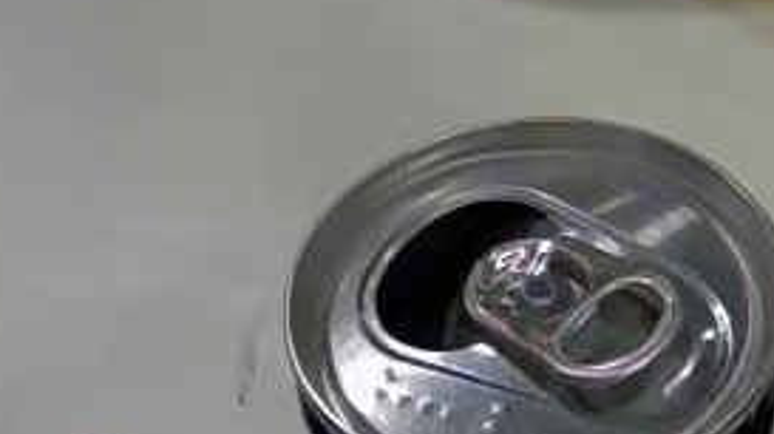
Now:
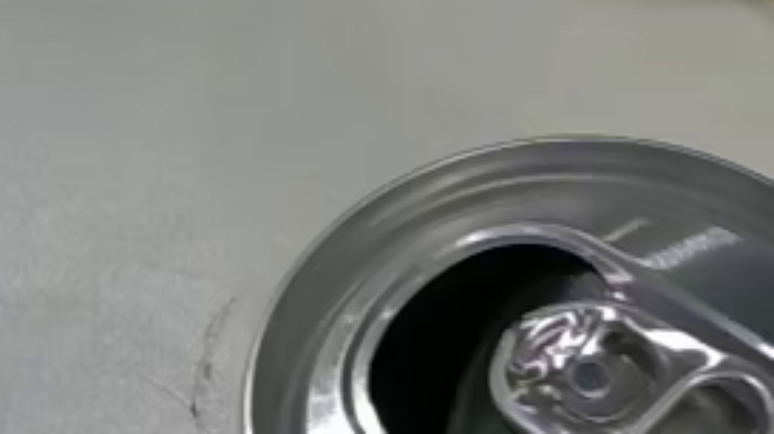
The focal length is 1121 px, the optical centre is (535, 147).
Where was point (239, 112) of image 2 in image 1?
[271, 136]
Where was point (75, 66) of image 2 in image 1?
[125, 106]
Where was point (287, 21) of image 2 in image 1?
[310, 54]
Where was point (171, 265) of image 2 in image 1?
[217, 271]
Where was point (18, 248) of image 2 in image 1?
[85, 264]
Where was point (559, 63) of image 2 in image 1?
[554, 77]
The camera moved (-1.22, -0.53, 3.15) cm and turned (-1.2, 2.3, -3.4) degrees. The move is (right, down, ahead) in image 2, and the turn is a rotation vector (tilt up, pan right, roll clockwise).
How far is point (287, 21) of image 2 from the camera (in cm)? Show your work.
Match in image 1: (310, 54)
Lens distortion: small
Corrected for the turn = (310, 54) rotated by (1.2, -2.3, 3.4) degrees = (269, 15)
Shift in x = 269 - 287 = -18 px
Pixels from centre = 269 - 535 = -266 px
Depth = (focal length × move right - pixels from centre × move ahead) / shift = (1121 × (-1.22) - (-266) × 3.15) / (-18) = (-1367.62 - (-837.9)) / (-18) = -529.72 / (-18) = 29.4 cm
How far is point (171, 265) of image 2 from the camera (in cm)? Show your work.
Match in image 1: (217, 271)
Lens distortion: small
Corrected for the turn = (217, 271) rotated by (1.2, -2.3, 3.4) degrees = (162, 228)
Shift in y = 228 - 265 = -37 px
Pixels from centre = 228 - 147 = 81 px
Depth = (focal length × move down - pixels from centre × move ahead) / shift = (1121 × (-0.53) - 81 × 3.15) / (-37) = (-594.13 - 255.15) / (-37) = -849.28 / (-37) = 23.0 cm
